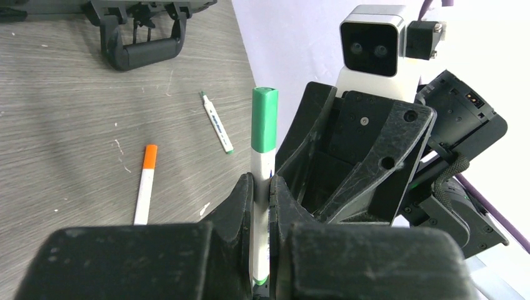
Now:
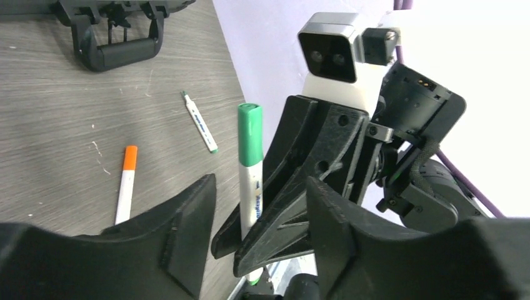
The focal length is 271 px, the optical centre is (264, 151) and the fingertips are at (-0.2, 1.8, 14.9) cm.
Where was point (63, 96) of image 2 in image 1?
[89, 94]
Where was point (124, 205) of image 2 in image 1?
[143, 204]
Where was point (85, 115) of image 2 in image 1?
[109, 113]
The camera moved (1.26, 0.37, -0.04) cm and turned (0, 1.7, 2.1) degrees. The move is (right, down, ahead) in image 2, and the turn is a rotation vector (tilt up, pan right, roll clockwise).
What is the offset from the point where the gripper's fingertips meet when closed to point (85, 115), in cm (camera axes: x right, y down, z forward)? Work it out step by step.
In image 1: (109, 113)
Lens distortion: small
Without the rotation = (109, 113) rotated by (0, -1.7, -2.1) degrees = (97, 118)
Disparity in x = 97 - 85 = 12 px
Pixels from centre = 97 - 264 = -167 px
Depth = (focal length × move right - pixels from centre × move ahead) / disparity = (271 × 1.26 - (-167) × (-0.04)) / 12 = (341.46 - 6.68) / 12 = 334.78 / 12 = 27.9 cm
Right of the camera ≈ -18.7 cm
Down from the camera ≈ -3.8 cm
Offset = (right, down, depth) - fingertips = (-18.7, -3.8, 27.9) - (-0.2, 1.8, 14.9) = (-18.5, -5.6, 13.0) cm
If I closed now, would that point be between the fingertips? no
